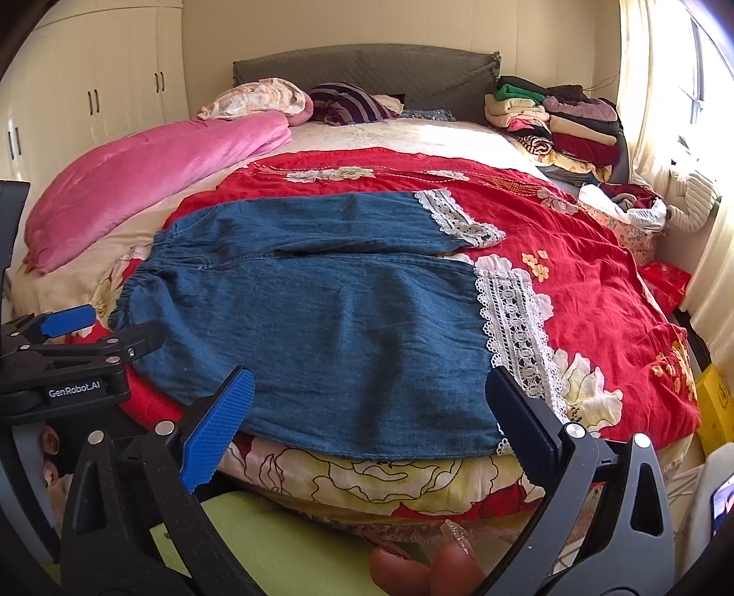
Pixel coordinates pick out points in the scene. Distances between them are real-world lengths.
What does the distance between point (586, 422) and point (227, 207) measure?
1.782ft

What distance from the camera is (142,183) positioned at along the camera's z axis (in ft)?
1.786

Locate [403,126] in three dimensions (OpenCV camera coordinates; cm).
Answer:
(19.1, -85.2, 126.8)

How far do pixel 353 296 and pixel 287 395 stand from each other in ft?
0.379

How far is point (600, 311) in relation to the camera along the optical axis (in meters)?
0.264

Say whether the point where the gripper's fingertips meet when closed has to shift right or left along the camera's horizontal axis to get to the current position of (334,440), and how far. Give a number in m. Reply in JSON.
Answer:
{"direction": "left", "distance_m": 0.025}

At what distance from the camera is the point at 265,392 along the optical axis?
8.25 inches

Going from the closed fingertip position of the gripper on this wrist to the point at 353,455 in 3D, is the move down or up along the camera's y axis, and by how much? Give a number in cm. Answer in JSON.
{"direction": "down", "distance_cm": 8.2}

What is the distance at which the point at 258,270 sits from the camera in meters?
0.301

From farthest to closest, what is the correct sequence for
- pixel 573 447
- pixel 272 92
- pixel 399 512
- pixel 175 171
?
1. pixel 272 92
2. pixel 175 171
3. pixel 399 512
4. pixel 573 447

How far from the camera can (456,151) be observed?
0.854 meters

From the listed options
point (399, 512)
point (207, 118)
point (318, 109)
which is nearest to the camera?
point (399, 512)

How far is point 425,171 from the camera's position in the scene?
0.613 m

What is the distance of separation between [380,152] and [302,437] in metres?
0.746

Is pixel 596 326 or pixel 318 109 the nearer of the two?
pixel 596 326

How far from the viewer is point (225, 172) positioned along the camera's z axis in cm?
75.2

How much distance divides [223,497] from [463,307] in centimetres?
28.9

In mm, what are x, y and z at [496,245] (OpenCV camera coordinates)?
(176, -63, 353)

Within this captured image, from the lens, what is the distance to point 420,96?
5.486 ft

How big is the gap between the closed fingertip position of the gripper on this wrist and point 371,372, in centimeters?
9.3

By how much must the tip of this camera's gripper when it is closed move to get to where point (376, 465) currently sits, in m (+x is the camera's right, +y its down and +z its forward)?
(0.006, 0.090, 0.051)

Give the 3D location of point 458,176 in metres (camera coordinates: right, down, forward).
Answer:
(0.213, -0.270, 0.597)

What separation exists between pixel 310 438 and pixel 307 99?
173.5cm

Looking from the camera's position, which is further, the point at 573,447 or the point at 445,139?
the point at 445,139

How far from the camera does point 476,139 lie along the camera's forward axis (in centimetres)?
107.0

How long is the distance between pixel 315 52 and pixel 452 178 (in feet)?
6.633
